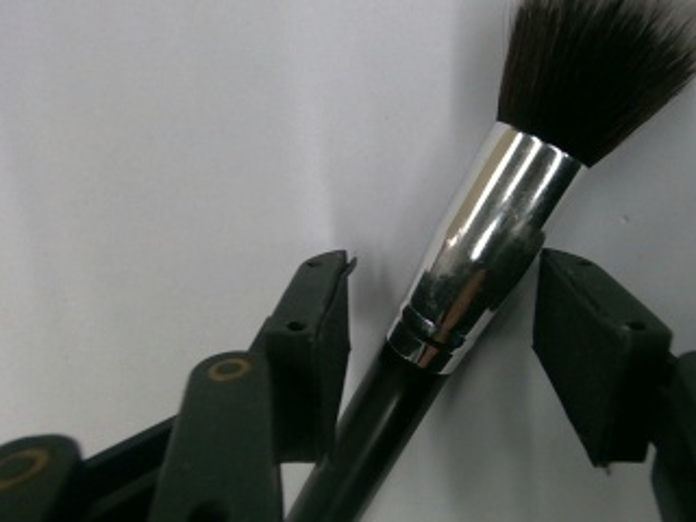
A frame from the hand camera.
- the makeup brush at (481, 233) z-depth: 0.087 meters
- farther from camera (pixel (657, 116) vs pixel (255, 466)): pixel (657, 116)
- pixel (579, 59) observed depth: 0.074 meters
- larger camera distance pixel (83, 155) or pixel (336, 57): pixel (83, 155)
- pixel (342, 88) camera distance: 0.107 meters
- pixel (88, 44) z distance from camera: 0.122 meters
